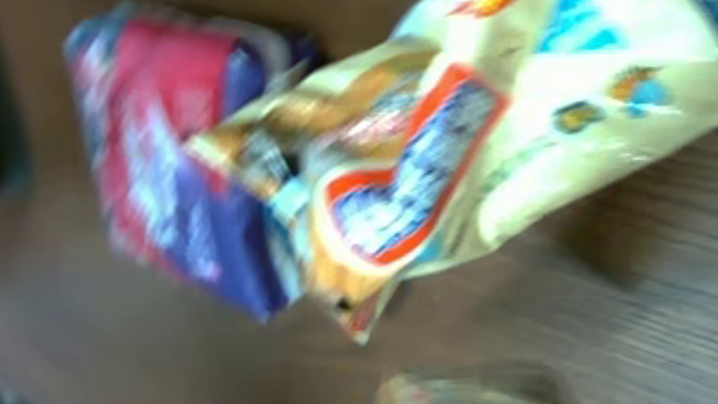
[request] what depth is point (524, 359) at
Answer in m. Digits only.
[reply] 0.320
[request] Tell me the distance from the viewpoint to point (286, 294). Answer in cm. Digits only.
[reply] 34.8
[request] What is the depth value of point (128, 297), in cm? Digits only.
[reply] 54.6
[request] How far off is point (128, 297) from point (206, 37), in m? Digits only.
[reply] 0.292
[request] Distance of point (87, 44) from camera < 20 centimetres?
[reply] no
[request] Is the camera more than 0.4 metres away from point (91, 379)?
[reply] yes
